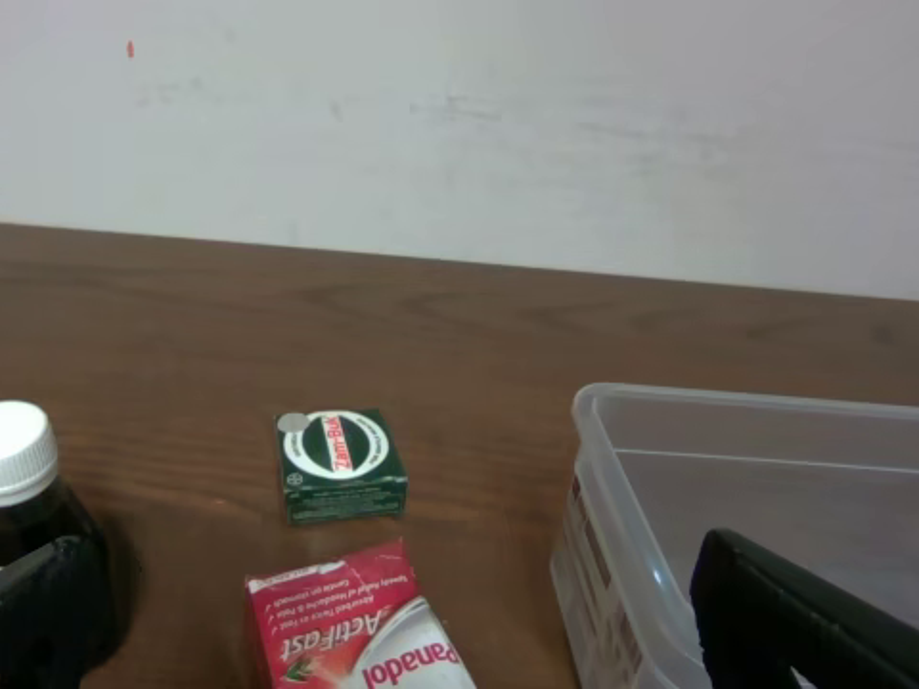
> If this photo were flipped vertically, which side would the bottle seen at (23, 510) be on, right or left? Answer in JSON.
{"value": "left"}
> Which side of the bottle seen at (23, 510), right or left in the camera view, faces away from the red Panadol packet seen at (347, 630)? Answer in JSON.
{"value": "left"}
